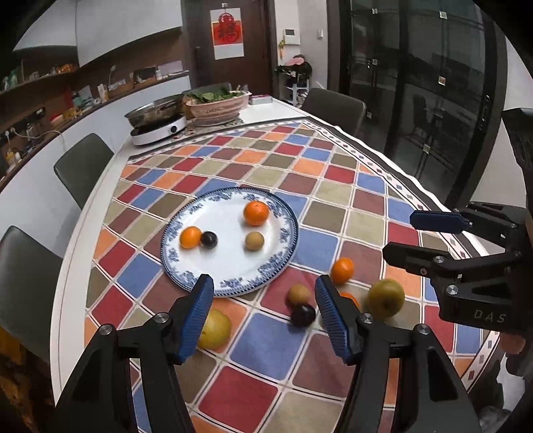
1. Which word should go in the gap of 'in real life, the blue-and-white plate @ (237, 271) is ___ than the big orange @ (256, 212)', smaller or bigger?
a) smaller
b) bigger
b)
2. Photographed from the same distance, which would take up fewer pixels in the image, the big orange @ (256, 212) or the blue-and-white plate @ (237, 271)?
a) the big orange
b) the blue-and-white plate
a)
